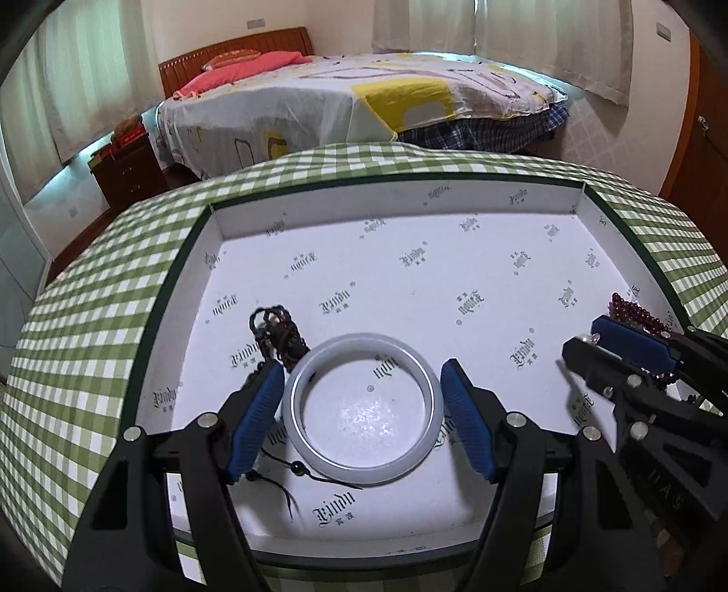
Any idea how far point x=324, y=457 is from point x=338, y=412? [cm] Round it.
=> 2cm
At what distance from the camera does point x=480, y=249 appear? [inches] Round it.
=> It's about 7in away.
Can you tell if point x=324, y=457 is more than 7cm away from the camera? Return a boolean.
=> true
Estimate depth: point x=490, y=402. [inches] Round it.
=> Point x=490, y=402 sits about 3in away.
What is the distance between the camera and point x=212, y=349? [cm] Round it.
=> Somewhere near 14cm.
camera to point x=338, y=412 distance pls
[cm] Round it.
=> About 12cm.
